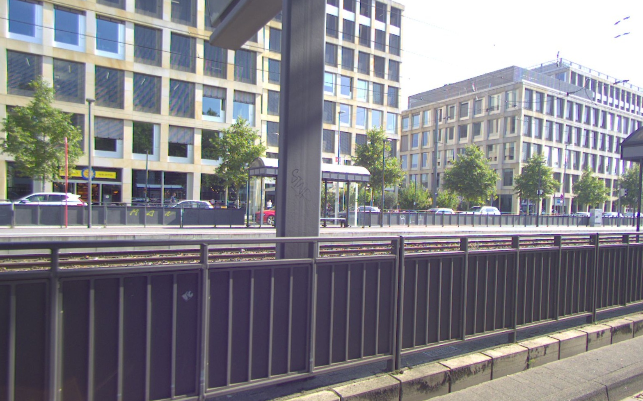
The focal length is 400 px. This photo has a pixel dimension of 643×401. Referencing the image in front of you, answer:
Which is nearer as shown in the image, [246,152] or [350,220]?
[350,220]

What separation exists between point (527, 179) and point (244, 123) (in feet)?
115

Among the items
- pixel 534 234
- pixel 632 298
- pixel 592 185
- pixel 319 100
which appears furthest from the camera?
pixel 592 185

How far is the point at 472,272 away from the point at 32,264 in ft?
29.4

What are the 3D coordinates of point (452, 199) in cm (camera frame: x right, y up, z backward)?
(1703, 6, -5327)

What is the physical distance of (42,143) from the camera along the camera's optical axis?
77.3 ft

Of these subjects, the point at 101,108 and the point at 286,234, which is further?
the point at 101,108

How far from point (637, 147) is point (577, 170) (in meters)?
58.2

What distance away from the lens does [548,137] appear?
6405 centimetres

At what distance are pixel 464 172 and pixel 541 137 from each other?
26.0 m

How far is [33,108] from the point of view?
23008 millimetres

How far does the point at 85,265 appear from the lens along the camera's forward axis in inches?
335

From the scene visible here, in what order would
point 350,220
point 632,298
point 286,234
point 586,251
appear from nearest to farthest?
point 286,234 → point 632,298 → point 586,251 → point 350,220

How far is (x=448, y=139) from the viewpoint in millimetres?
70112

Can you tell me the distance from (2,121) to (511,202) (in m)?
59.2

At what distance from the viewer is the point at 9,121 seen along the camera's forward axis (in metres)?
22.1

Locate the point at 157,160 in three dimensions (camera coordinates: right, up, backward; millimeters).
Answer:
(-13529, 3170, -32916)

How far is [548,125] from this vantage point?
64.0 metres

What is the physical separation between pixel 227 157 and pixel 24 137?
12.1 m

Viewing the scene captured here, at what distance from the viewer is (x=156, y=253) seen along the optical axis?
9.85 metres

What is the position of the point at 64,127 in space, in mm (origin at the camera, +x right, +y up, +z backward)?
(-14953, 4076, -23145)

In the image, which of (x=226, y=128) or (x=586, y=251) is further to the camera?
(x=226, y=128)

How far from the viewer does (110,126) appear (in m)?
31.3
